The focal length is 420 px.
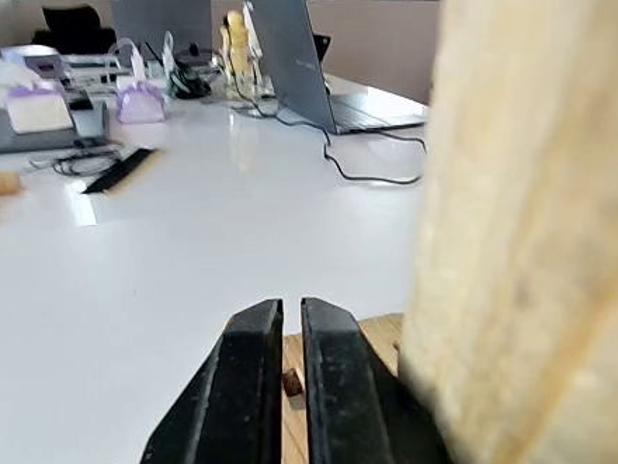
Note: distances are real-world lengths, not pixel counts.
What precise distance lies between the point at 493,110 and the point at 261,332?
0.050 m

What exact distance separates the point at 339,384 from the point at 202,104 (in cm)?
110.3

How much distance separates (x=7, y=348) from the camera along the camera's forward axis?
12.16 inches

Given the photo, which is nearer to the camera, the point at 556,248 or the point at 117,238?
the point at 556,248

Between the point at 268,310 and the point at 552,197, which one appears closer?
the point at 552,197

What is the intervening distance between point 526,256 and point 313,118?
0.907 meters

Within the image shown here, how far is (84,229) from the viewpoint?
0.488m

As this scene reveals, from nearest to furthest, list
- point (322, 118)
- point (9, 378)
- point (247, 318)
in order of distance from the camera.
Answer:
point (247, 318), point (9, 378), point (322, 118)

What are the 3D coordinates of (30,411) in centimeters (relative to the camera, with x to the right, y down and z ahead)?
(-18.4, 11.7, 25.9)

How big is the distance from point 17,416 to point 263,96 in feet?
3.428

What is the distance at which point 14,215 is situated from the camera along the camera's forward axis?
0.511 meters

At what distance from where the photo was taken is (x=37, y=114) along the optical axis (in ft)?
2.520

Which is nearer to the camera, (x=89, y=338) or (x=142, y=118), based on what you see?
(x=89, y=338)

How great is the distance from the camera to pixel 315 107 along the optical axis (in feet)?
2.945

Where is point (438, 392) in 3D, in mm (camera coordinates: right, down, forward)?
(20, 25, 64)

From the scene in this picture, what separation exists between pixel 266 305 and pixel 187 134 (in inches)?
32.90

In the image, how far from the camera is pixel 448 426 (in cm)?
6.2

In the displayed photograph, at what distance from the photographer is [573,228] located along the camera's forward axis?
0.048 m

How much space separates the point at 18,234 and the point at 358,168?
489 mm

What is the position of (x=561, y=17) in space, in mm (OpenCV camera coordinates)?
(24, -21, 46)

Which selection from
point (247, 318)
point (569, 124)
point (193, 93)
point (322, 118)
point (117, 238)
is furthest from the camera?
point (193, 93)

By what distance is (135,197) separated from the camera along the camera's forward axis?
58.2 centimetres

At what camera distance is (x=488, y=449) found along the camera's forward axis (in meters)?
0.059
